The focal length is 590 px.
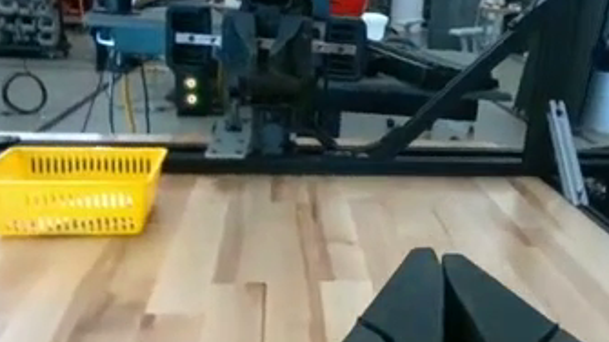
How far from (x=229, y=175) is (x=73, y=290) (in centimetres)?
17.8

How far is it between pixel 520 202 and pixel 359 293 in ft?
0.632

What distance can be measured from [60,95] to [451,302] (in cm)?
347.7

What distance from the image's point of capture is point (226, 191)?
48.4 centimetres

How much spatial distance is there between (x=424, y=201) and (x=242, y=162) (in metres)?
0.170

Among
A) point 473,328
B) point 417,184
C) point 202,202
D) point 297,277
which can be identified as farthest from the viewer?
point 417,184

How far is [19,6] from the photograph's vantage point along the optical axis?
363.3 centimetres

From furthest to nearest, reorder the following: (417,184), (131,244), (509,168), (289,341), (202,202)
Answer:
(509,168) > (417,184) > (202,202) > (131,244) > (289,341)

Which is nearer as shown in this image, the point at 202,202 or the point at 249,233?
the point at 249,233

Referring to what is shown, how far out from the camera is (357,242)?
0.416m

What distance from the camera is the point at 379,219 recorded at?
1.464 feet

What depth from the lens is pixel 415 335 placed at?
0.232ft

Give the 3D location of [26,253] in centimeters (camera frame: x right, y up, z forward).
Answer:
(-17.5, -5.3, 40.3)

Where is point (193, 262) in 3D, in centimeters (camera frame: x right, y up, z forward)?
(-7.0, -5.9, 39.5)

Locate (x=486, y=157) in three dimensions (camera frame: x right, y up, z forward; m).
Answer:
(0.184, 0.014, 0.577)

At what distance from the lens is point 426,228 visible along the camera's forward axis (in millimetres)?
435

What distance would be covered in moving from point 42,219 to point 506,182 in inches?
14.45

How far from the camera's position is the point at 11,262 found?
0.392 m

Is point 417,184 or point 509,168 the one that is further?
point 509,168

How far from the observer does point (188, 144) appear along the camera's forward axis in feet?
1.894

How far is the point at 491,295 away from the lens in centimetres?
8.3

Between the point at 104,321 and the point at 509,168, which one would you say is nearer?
the point at 104,321

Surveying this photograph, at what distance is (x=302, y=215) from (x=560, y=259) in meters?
0.192
